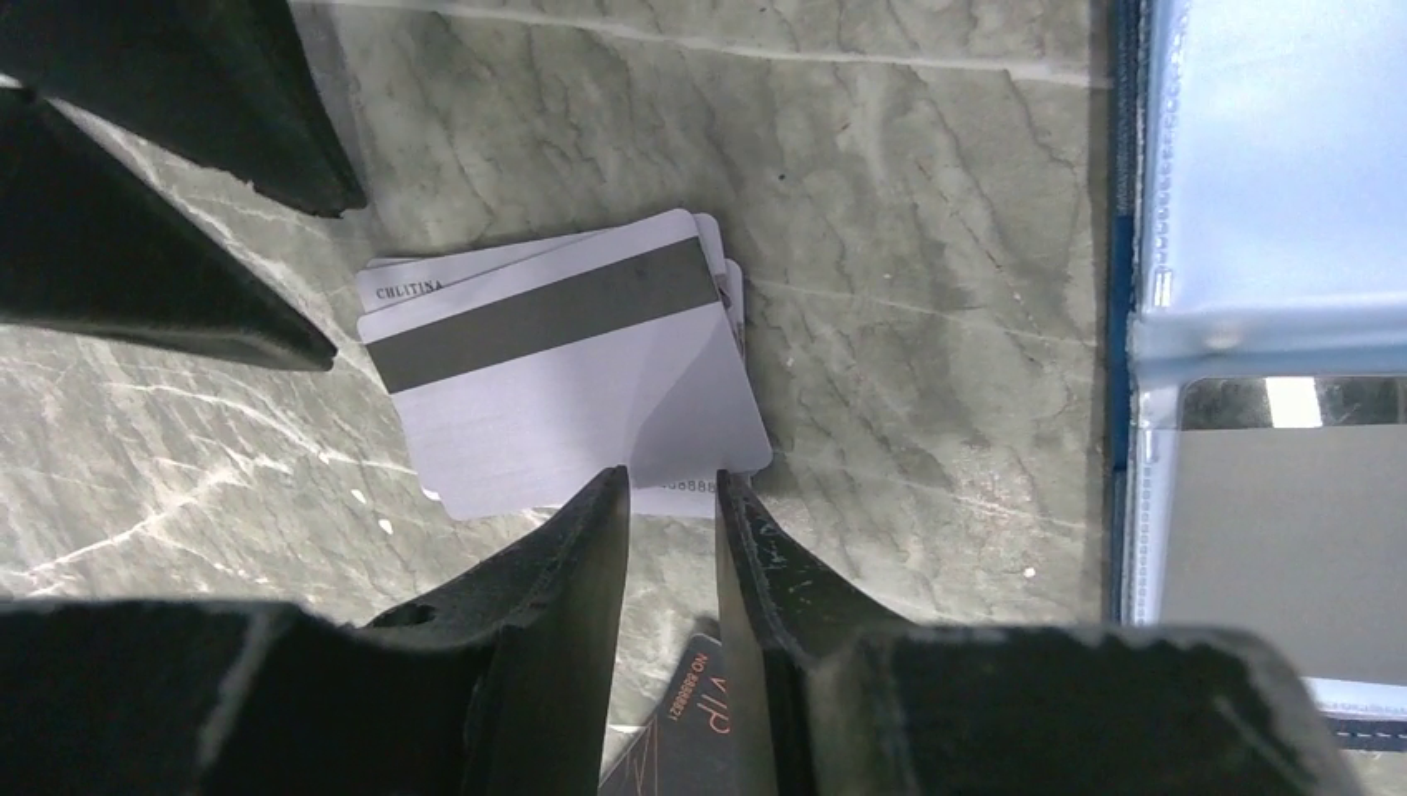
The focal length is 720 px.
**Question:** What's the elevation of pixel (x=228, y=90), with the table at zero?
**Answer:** Pixel (x=228, y=90) is 3.3cm above the table.

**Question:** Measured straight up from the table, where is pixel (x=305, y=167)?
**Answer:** Measured up from the table, pixel (x=305, y=167) is at 1.9cm.

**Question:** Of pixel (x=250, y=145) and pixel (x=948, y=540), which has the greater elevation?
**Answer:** The one that's higher is pixel (x=250, y=145).

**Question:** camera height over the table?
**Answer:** The camera is 13.1cm above the table.

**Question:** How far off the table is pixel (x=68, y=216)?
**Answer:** Pixel (x=68, y=216) is 7.5cm above the table.

